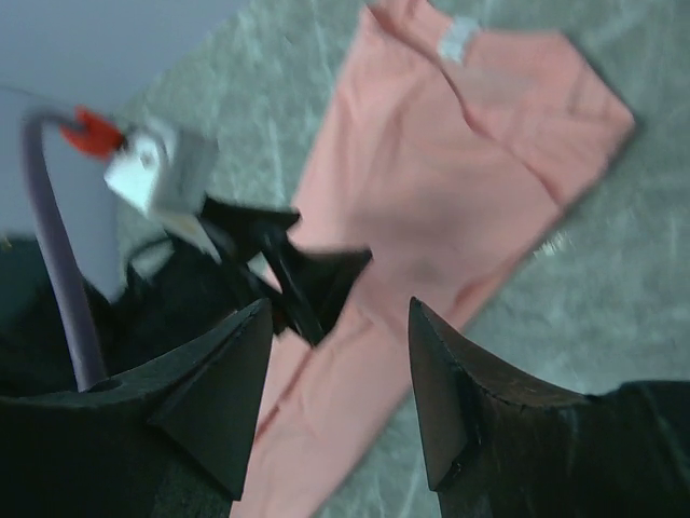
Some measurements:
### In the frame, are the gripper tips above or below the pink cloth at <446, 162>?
The gripper tips appear below the pink cloth at <446, 162> in the frame.

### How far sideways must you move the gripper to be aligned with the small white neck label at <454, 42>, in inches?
Around 3.5 inches right.

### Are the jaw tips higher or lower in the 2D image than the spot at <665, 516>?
The jaw tips are higher in the 2D image.

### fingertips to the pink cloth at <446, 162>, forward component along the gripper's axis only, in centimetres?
20.9 centimetres forward.

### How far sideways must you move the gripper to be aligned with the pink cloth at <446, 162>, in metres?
Something like 0.083 metres right.

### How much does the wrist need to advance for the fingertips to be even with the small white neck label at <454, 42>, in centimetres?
The small white neck label at <454, 42>: 28.6 centimetres.

